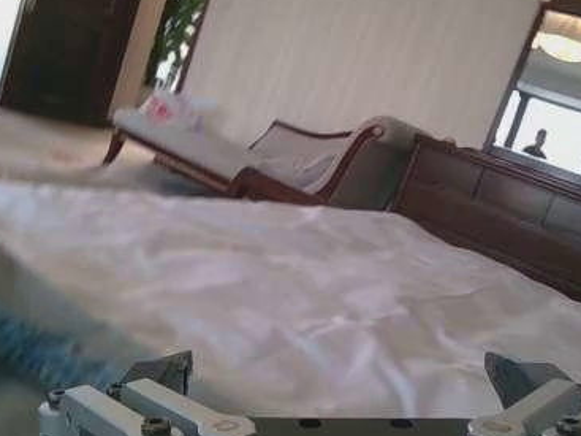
Input: depth from camera for the surface at (290, 49)
Answer in meters. Leave out the unit.
Output: 4.17
Input: Please report the distance between the lens and the surface at (478, 184). Answer in meters. Leave out the unit.
Output: 3.02
Input: How far is the surface at (113, 19) from me, looking through this camera? Answer in meters. Leave out the unit.
Output: 4.96
Input: quick check: the surface at (510, 43) or the surface at (341, 330) closer to cam?
Output: surface at (341, 330)
Input: What is the distance between the camera and the surface at (420, 156)? Answer in meters. Leave out the unit.
Output: 3.19
Input: depth from camera for the surface at (355, 178)
Answer in meters. Leave out the unit.
Output: 3.22
